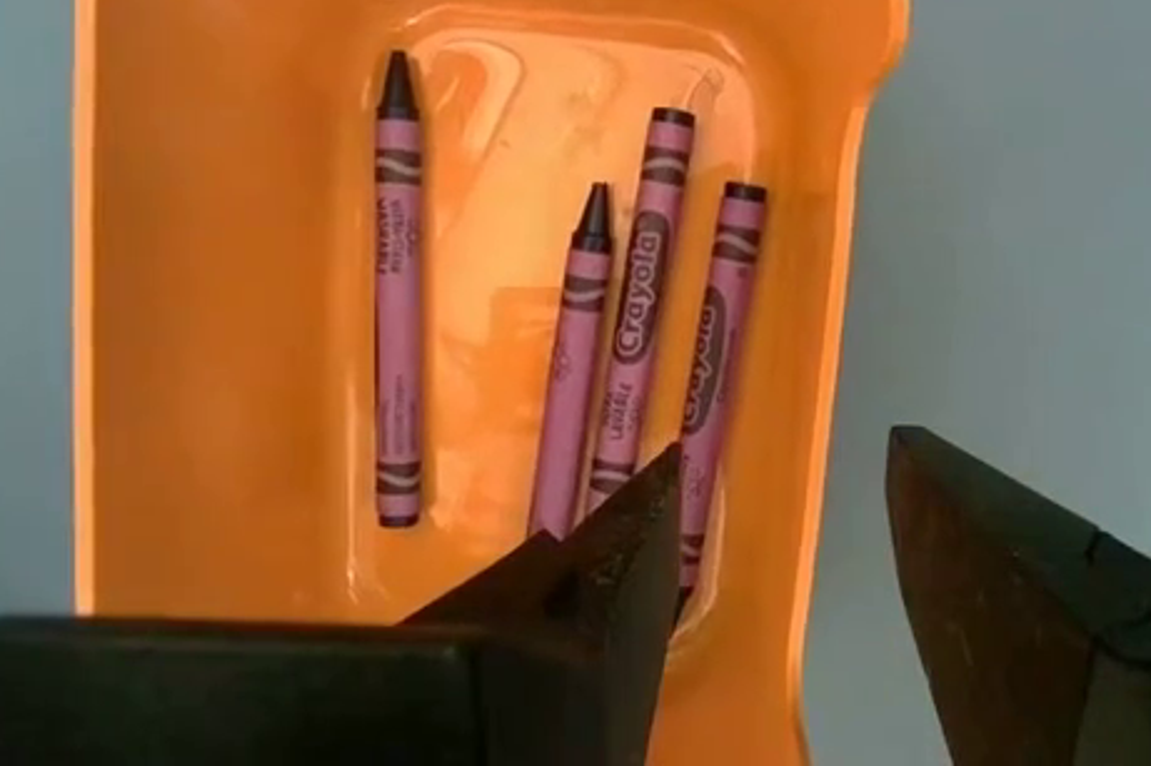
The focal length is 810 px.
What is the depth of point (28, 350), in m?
0.169
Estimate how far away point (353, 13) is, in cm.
14.1
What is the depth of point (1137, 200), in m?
0.162
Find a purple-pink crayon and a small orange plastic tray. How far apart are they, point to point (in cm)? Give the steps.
Purple-pink crayon: pixel (398, 145), depth: about 15.1 cm
Small orange plastic tray: pixel (710, 1), depth: about 14.5 cm
Difference in the image plane: about 6.3 cm
Depth difference = 15.1 - 14.5 = 0.6 cm
Distance = sqrt(difference in the image plane^2 + depth difference^2) = sqrt(6.3^2 + 0.6^2) = 6.3 cm
